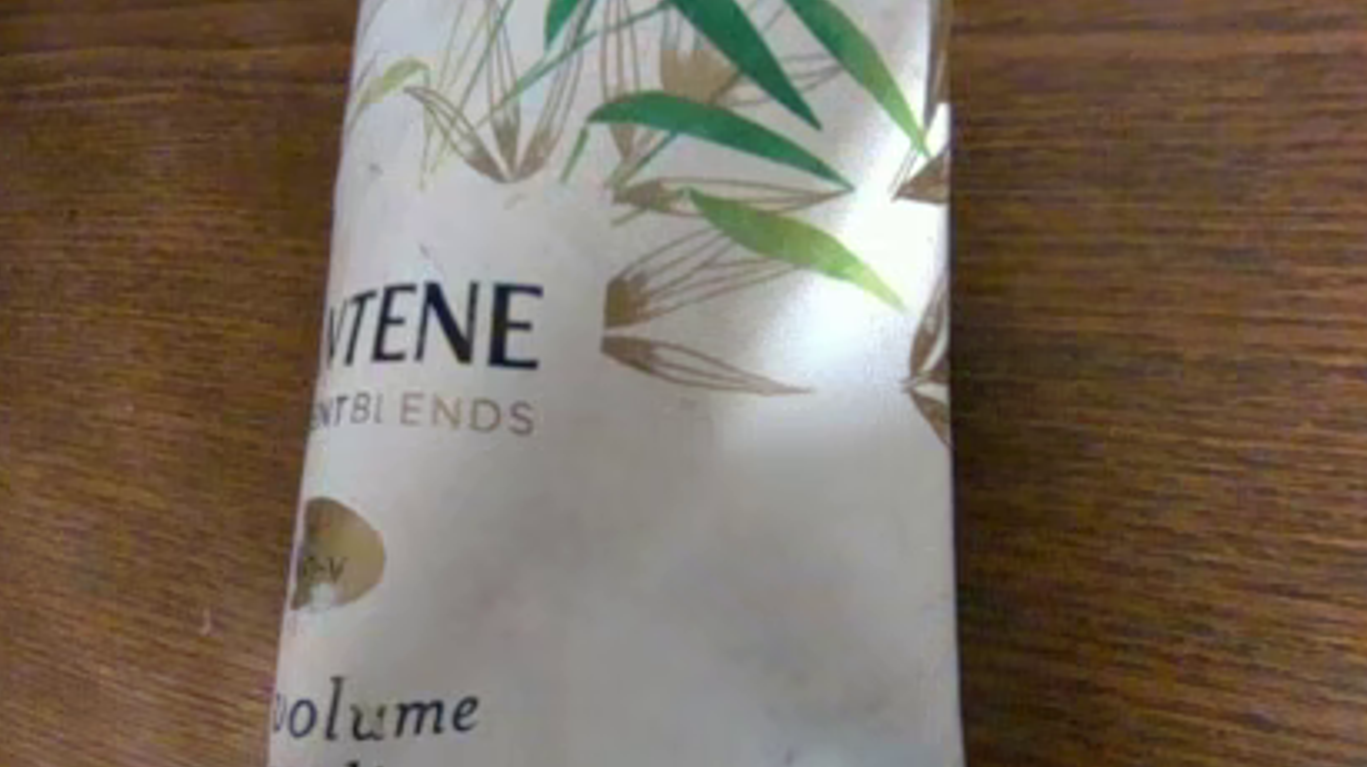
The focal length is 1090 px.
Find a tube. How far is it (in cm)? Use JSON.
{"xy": [621, 491], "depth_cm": 7.9}
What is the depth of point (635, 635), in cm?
7.9
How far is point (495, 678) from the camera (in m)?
0.077
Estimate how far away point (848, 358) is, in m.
0.082
